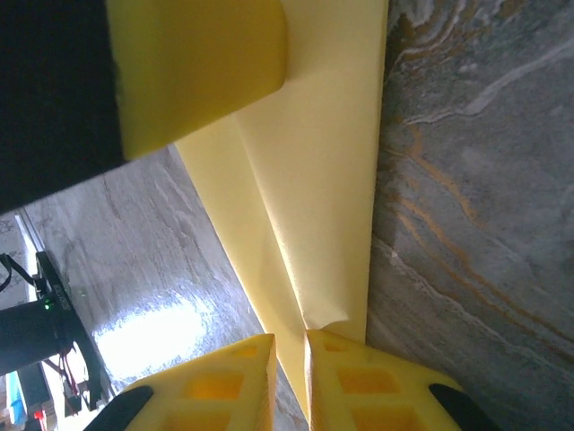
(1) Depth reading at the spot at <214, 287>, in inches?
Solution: About 5.2 inches.
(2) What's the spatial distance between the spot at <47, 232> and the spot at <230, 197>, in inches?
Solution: About 14.7 inches.
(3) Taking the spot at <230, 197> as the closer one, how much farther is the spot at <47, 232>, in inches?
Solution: About 11.0 inches.
